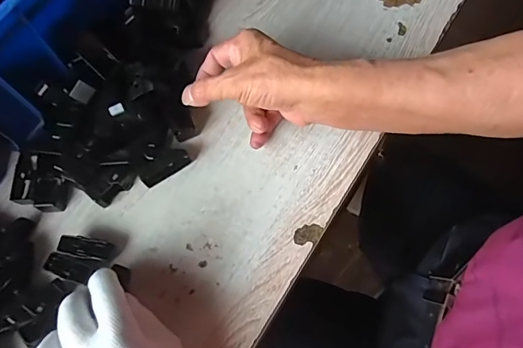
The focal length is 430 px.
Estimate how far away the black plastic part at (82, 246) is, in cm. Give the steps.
Opposite edges: (58, 242), (115, 252)
True size ≈ 5.2 cm
Apparent size = √((115 − 58)² + (252 − 242)²) = 58 px
Distance from the camera = focal length × true size ÷ apparent size = 430 × 5.2 ÷ 58 = 38.6 cm
